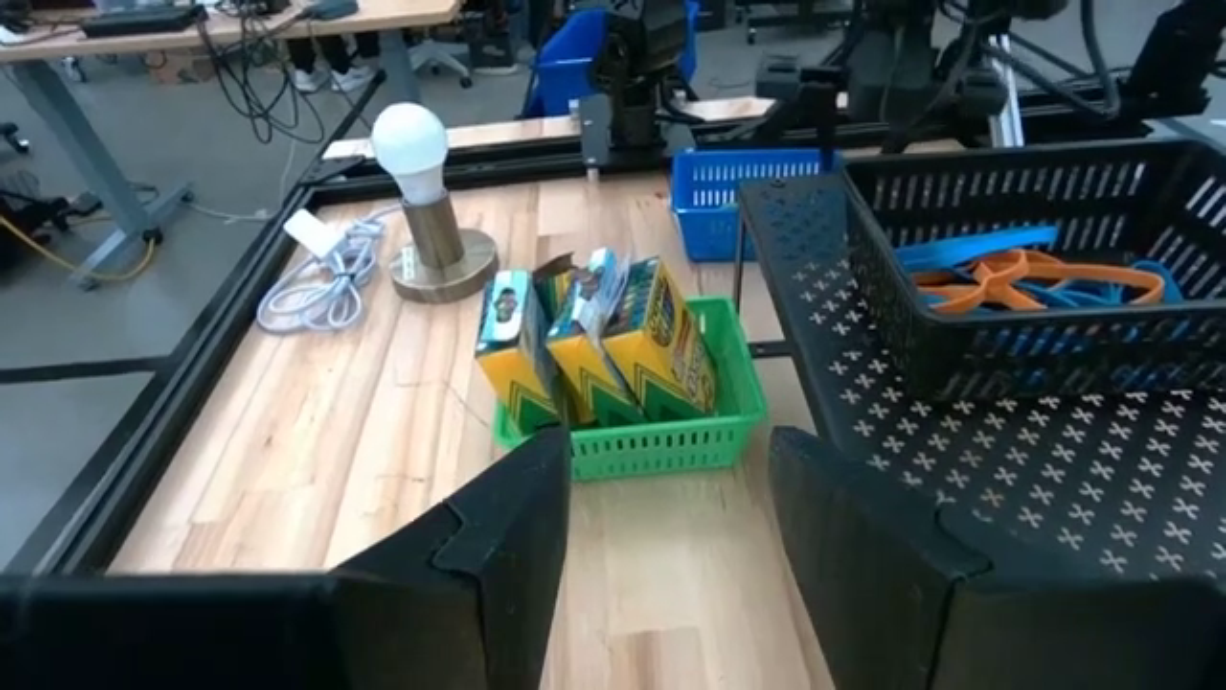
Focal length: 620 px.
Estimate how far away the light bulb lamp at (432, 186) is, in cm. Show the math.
Real span ≈ 15.6 cm
Endpoints: (422, 108), (448, 302)
Span in pixels = √((448 - 422)² + (302 - 108)²) = 196 px
Depth = focal length × real span / span in pixels = 620 × 15.6 / 196 = 49.3 cm
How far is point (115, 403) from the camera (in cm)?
176.3
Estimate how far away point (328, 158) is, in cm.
75.1
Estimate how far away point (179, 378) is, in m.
0.466
